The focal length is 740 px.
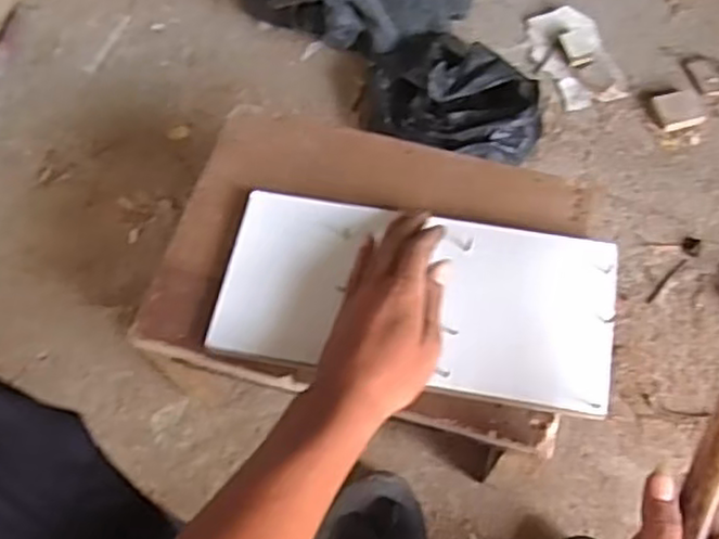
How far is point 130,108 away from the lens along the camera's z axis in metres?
0.905

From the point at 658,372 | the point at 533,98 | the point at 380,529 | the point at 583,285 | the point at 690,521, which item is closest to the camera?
the point at 690,521

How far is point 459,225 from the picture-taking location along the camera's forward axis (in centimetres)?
55.8

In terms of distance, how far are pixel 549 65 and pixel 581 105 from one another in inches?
2.70

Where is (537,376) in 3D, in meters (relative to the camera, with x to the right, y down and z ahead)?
(0.125, 0.075, 0.515)

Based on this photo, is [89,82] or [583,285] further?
[89,82]

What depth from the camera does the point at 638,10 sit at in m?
0.940

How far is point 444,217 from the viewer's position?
564mm

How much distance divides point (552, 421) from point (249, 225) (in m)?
0.270

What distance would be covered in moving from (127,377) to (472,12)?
60.2 cm

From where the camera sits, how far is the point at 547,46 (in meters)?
0.917

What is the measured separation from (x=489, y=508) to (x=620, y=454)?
139 millimetres

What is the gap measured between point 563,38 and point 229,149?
0.497 metres

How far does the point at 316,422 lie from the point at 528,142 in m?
0.482

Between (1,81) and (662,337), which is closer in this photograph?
(662,337)

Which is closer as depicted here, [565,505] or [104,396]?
[565,505]

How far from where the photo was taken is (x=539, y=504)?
704mm

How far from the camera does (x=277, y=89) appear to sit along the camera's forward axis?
2.999 ft

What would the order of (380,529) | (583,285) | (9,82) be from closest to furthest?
(583,285), (380,529), (9,82)

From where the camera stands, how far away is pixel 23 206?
86.0 cm

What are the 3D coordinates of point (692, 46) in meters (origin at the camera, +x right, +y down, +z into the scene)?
(0.432, -0.289, 0.919)

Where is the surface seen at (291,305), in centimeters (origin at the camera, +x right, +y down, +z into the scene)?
(-5.0, 2.6, 55.3)

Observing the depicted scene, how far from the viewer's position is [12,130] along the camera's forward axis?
90.4cm
